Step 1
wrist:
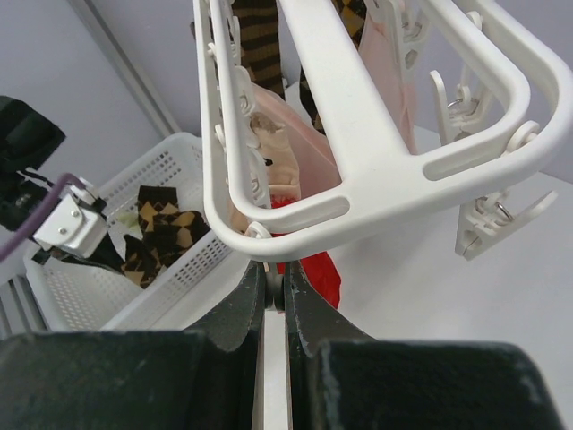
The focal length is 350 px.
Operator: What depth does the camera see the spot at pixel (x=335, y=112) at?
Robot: I'd say 5.1 in.
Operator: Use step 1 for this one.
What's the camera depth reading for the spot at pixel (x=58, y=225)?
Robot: Close to 13.3 in.
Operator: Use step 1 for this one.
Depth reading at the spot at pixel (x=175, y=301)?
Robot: Roughly 21.8 in from the viewpoint.
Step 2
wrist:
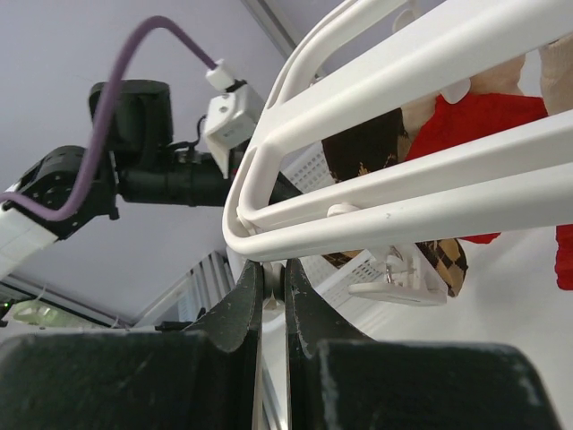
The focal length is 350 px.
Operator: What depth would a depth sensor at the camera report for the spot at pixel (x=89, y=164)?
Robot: I'd estimate 11.9 in.
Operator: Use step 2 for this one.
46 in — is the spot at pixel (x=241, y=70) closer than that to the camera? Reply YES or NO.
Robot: YES
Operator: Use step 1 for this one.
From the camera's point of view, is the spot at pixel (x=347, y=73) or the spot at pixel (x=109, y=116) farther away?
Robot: The spot at pixel (x=109, y=116), I'd say.
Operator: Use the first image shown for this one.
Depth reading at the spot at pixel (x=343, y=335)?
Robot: 3.0 in.
